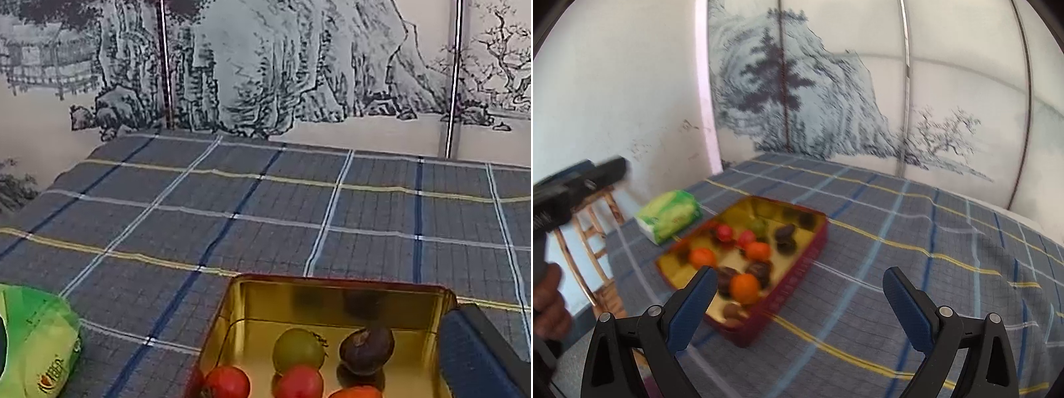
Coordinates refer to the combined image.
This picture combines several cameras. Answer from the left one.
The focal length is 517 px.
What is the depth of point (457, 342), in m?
0.099
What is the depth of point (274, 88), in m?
0.866
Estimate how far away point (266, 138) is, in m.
0.908
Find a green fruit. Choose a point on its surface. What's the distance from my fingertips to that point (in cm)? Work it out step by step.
Where the fingertips would meet: at (221, 293), depth ≈ 13.1 cm
Green fruit: at (298, 347), depth ≈ 34.3 cm
Forward = object depth − fingertip depth = 34.3 − 13.1 = 21.2 cm
Right of the fingertips ≈ 5.4 cm
Down from the fingertips ≈ 9.8 cm
Distance = √(forward² + right² + down²) = √(21.2² + 5.4² + 9.8²) = 24.0 cm
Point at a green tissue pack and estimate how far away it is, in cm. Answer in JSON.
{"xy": [22, 377], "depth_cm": 30.3}
